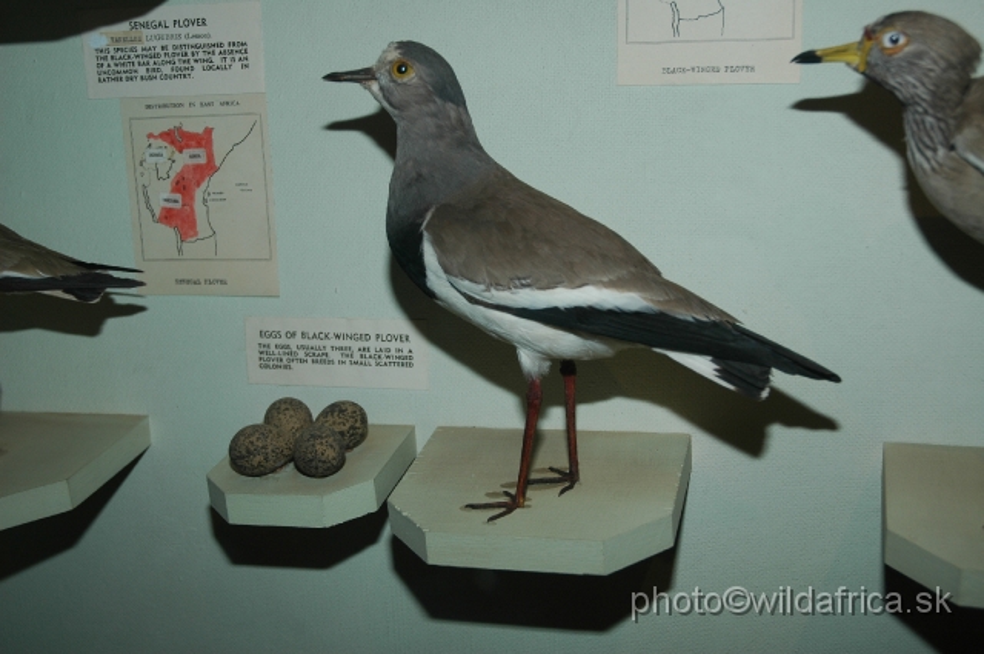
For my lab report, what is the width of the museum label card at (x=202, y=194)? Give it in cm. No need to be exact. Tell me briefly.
9 centimetres, roughly.

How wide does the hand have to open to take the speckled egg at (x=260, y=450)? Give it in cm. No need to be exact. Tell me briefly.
Roughly 3 centimetres.

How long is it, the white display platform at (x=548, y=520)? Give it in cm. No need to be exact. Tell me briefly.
15 centimetres, roughly.

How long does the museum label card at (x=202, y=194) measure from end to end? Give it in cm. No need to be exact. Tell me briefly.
It comes to about 12 centimetres.

